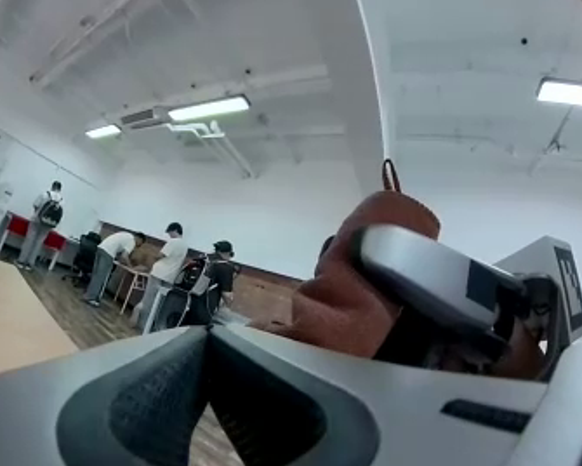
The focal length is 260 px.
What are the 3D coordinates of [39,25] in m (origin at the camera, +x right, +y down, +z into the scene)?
(-3.502, -3.122, 1.978)

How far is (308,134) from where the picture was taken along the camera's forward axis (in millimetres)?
3615

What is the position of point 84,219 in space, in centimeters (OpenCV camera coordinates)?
(-465.3, -19.9, 479.4)

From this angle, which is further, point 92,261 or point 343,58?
point 92,261

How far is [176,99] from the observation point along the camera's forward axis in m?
3.525

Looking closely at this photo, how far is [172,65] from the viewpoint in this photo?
111.86 inches

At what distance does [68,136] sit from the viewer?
421.8 centimetres

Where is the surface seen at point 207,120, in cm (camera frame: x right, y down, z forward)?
(-103.9, -148.0, 314.1)

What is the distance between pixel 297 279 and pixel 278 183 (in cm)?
148.2

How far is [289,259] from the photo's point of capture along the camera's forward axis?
365.0 centimetres

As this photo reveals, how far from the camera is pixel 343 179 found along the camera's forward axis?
12.487 feet

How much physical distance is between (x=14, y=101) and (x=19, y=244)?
3.133m

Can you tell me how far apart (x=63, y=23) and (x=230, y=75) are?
2610 mm

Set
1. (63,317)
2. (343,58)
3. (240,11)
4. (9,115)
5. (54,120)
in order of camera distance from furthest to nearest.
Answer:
(54,120)
(9,115)
(63,317)
(240,11)
(343,58)

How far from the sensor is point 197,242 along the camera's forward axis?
4.109 metres

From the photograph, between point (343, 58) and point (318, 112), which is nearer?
point (343, 58)

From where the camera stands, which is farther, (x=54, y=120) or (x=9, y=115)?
(x=54, y=120)

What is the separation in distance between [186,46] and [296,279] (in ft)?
10.751

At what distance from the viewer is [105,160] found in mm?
5077

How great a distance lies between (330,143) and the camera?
368.3 centimetres

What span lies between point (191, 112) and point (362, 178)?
83.68 inches

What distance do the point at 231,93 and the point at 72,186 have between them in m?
4.395

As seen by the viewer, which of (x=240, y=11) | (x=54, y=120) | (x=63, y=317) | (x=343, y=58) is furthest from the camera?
(x=54, y=120)
